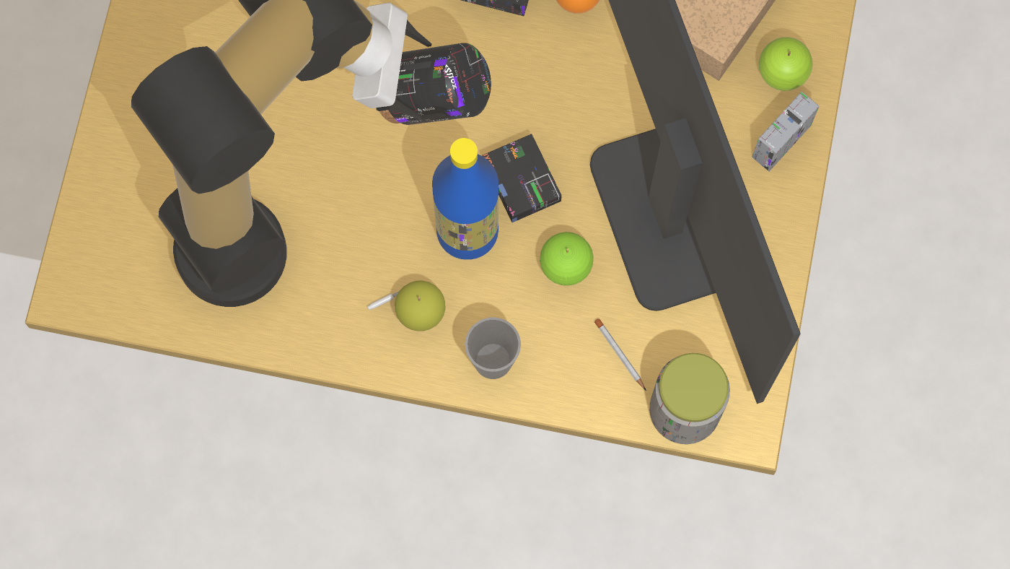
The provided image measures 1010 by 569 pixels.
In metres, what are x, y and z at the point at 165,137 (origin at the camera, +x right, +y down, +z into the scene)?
(-0.344, -0.149, 2.232)

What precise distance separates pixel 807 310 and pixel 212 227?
48.90 inches

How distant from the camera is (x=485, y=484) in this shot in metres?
3.338

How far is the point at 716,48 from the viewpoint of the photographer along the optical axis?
269.7 cm

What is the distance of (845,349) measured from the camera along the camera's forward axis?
339.5 centimetres

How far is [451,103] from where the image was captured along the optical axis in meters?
2.556

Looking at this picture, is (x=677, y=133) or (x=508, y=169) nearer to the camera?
(x=677, y=133)

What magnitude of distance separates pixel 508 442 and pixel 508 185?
29.89 inches

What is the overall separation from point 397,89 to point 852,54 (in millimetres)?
1164

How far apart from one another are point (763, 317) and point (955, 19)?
133.2 centimetres

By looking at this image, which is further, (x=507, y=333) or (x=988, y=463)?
(x=988, y=463)

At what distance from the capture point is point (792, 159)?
2.724 meters

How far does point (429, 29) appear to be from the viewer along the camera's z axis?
2.768 meters

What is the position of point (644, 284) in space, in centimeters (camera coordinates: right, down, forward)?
(16.9, 0.0, 267.1)

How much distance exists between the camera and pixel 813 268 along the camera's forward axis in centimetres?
342.8

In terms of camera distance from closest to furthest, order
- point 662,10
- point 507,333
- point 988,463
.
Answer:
point 662,10 < point 507,333 < point 988,463

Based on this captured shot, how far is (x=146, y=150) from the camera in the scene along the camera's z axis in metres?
2.725
